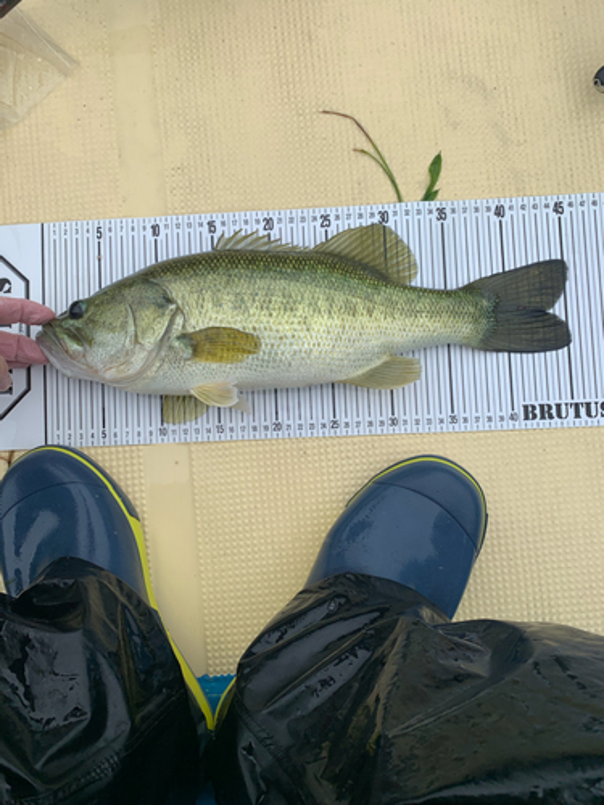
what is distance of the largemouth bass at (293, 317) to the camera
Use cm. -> In this image, the depth of the largemouth bass at (293, 317) is roughly 57.6 centimeters.
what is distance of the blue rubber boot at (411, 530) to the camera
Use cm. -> In this image, the depth of the blue rubber boot at (411, 530) is roughly 59.8 centimeters.
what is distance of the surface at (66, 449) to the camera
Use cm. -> In this image, the depth of the surface at (66, 449) is roughly 62.2 centimeters.
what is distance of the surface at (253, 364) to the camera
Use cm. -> In this image, the depth of the surface at (253, 364) is roughly 58.6 centimeters.
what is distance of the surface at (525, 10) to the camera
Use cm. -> In this image, the depth of the surface at (525, 10) is roughly 65.3 centimeters.
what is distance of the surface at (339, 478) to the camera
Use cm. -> In this image, the depth of the surface at (339, 478) is roughly 63.2 centimeters.
